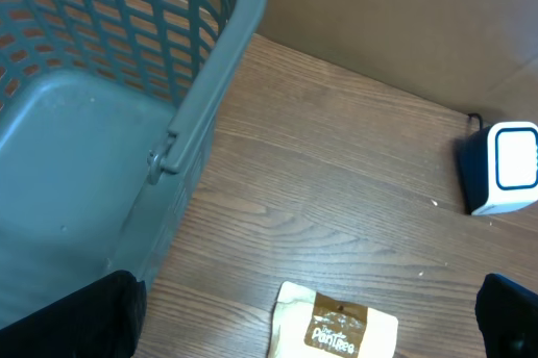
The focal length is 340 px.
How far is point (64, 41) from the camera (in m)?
0.372
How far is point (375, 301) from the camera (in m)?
0.444
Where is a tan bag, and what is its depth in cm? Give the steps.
Pixel: (323, 328)
Edges: (274, 319), (397, 334)
Size in the image = sqrt((397 - 274)**2 + (334 - 319)**2) = 124 px
Actual size ~ 15.8 cm
Depth = focal length * actual size / size in the image = 340 * 15.8 / 124 = 43.3 cm
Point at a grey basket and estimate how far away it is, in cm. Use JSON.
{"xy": [103, 60], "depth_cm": 39.4}
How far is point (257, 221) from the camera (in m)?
0.443
